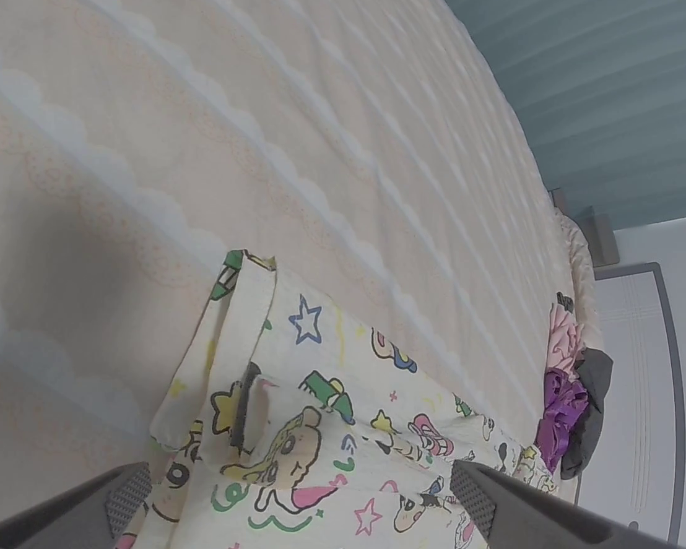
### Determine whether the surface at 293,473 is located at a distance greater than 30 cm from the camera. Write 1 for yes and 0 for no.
0

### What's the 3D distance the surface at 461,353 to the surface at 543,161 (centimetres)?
155.2 cm

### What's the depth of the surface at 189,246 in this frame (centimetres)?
13.3 cm

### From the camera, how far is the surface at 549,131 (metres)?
1.293 m

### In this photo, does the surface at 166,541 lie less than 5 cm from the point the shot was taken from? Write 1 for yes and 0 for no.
0

